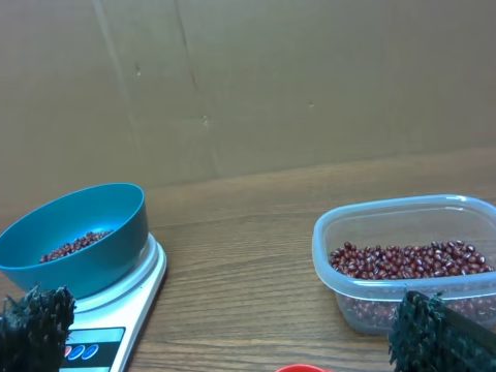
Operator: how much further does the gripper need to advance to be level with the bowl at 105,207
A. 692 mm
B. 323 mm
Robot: B.
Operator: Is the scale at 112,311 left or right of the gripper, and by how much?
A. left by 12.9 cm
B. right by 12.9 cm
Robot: A.
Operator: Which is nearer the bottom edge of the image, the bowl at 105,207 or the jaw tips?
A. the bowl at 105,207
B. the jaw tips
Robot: B.
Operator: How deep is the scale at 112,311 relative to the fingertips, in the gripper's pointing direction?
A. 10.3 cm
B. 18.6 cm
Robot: B.
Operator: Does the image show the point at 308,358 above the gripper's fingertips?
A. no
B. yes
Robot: A.
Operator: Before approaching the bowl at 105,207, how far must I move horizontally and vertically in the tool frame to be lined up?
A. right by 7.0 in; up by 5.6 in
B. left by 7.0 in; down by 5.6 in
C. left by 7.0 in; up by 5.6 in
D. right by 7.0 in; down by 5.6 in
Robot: B.
